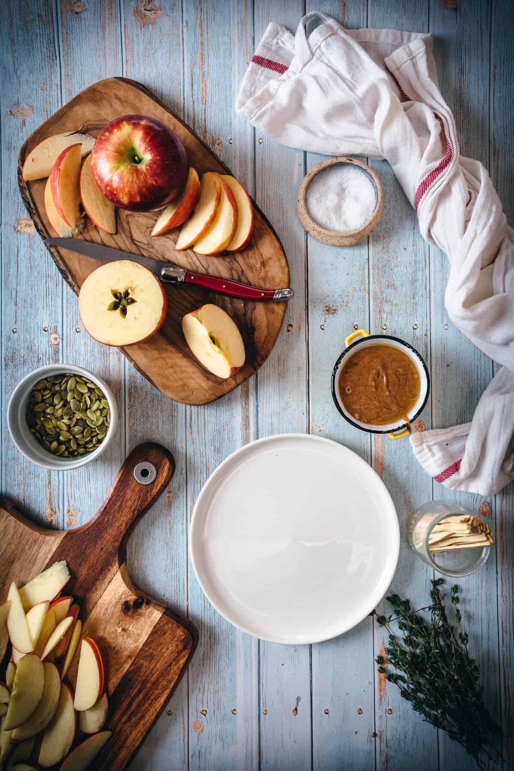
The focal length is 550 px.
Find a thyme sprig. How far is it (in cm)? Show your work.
Location: (439, 672)
Edge pixels: (398, 595), (484, 766)
Apparent span = sqrt((484 - 398)**2 + (766 - 595)**2) = 191 px
Actual span ~ 17.8 cm
Distance from the camera = focal length * actual span / apparent span = 550 * 17.8 / 191 = 51.3 cm
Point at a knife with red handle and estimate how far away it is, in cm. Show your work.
Location: (174, 270)
Edge pixels: (47, 238), (290, 298)
Apparent span = sqrt((290 - 47)**2 + (298 - 238)**2) = 250 px
Actual span ~ 22.8 cm
Distance from the camera = focal length * actual span / apparent span = 550 * 22.8 / 250 = 50.2 cm
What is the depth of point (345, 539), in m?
0.531
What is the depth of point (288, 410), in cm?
54.1
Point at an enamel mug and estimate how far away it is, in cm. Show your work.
Location: (415, 359)
Edge pixels: (356, 331), (407, 435)
Apparent span = sqrt((407 - 356)**2 + (435 - 331)**2) = 116 px
Actual span ~ 10.6 cm
Distance from the camera = focal length * actual span / apparent span = 550 * 10.6 / 116 = 50.3 cm
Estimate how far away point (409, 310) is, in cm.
54.2
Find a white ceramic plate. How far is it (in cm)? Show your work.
Location: (294, 539)
Edge pixels: (225, 460), (364, 617)
Apparent span = sqrt((364 - 225)**2 + (617 - 460)**2) = 210 px
Actual span ~ 20.2 cm
Distance from the camera = focal length * actual span / apparent span = 550 * 20.2 / 210 = 52.9 cm
